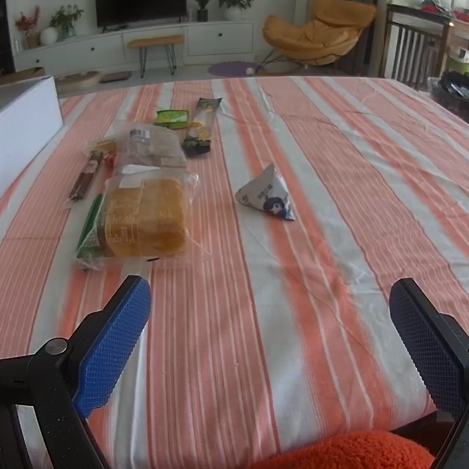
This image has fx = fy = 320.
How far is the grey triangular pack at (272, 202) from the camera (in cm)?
32.6
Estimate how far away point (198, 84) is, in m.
0.70
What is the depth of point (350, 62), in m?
2.63
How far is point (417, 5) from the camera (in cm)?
218.9
